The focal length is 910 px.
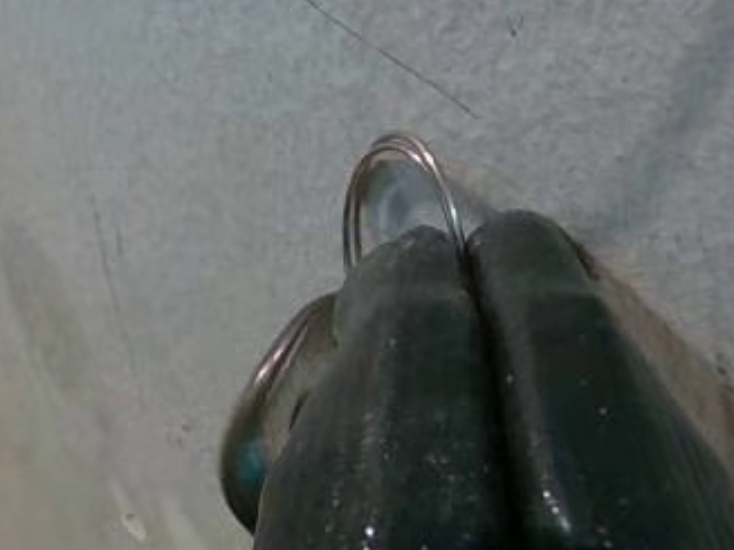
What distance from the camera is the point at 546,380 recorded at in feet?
0.24

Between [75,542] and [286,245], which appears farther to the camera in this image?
[75,542]

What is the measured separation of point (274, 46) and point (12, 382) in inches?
10.50

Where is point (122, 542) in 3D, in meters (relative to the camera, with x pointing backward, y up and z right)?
(-0.320, -0.091, -0.084)

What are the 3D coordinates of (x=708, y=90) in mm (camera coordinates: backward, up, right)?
(-88, 19, 34)

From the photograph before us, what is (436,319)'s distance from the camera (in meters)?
0.08

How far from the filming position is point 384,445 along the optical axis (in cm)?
6.3

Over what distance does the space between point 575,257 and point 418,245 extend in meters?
0.02

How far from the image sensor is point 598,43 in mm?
96

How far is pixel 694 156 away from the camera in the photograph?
92mm

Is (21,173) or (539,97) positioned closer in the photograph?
(539,97)

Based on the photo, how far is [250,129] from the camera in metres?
0.16

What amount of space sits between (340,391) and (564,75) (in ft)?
0.17

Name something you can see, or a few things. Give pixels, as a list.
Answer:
- silver key ring (396, 187)

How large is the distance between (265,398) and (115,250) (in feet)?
0.39

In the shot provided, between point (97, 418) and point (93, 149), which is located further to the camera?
point (97, 418)

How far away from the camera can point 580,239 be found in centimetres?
10.8

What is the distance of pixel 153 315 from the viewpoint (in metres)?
0.23
